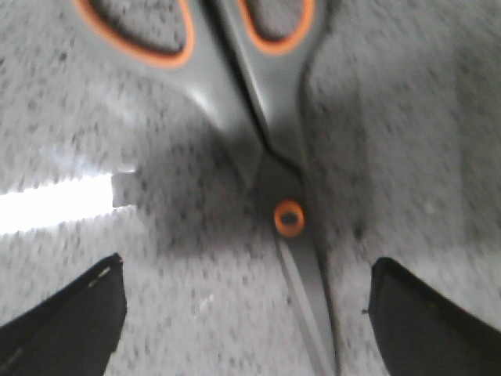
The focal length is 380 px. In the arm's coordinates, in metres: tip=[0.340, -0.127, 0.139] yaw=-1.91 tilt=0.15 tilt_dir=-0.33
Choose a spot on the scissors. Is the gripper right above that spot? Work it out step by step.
Scissors: pixel (254, 115)
Going straight down, the gripper lands at: (254, 243)
Offset right in the picture ~ 0.002 m
Offset up in the picture ~ 0.049 m
Picture right, in the arm's axes = (cos(yaw), sin(yaw)) = (cos(-1.91), sin(-1.91)) = (-0.333, -0.943)
Picture up, in the arm's axes = (-sin(yaw), cos(yaw)) = (0.943, -0.333)
Move = offset right * picture right + offset up * picture up = 0.002 * (-0.333, -0.943) + 0.049 * (0.943, -0.333) = (0.046, -0.018) m
Goal = tip + move = (0.340, -0.127) + (0.046, -0.018) = (0.386, -0.145) m
Length of the move = sqrt(0.046**2 + (-0.018)**2) = 0.049 m
Lined up (within 0.02 m)? 0.049 >= 0.02, so no
